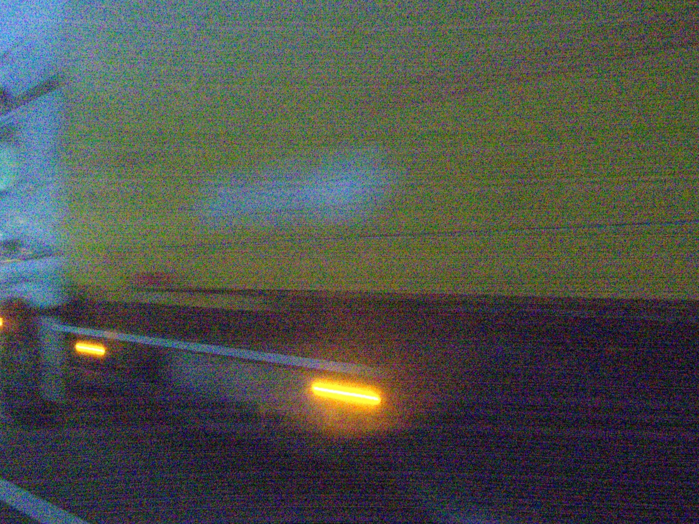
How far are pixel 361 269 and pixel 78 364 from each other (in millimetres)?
2913

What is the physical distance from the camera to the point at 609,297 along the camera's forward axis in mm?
1772

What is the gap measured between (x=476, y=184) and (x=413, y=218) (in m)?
0.33

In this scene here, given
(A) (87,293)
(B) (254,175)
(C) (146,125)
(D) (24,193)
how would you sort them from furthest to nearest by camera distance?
(D) (24,193), (A) (87,293), (C) (146,125), (B) (254,175)

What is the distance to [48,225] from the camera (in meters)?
3.91

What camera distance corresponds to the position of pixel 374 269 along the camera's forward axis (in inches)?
89.1

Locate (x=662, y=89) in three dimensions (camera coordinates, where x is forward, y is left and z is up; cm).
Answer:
(170, -118, 63)

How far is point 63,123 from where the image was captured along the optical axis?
4170 millimetres

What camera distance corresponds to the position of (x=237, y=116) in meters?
2.76

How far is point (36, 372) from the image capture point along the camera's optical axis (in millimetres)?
4295

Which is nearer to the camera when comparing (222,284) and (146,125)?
(222,284)

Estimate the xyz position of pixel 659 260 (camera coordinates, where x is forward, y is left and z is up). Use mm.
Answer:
(1724, -1192, 6)

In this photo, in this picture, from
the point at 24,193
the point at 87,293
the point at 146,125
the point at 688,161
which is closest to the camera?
the point at 688,161

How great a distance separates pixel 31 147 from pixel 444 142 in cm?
430

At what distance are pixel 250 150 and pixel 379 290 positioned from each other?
1215 mm

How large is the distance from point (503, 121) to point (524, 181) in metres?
0.28

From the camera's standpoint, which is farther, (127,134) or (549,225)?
(127,134)

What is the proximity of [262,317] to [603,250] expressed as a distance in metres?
2.30

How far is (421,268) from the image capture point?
2145mm

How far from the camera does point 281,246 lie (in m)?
2.54

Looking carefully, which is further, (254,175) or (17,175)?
(17,175)

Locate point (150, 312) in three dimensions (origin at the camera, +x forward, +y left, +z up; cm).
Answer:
(370, 176, -43)

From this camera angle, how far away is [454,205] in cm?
208
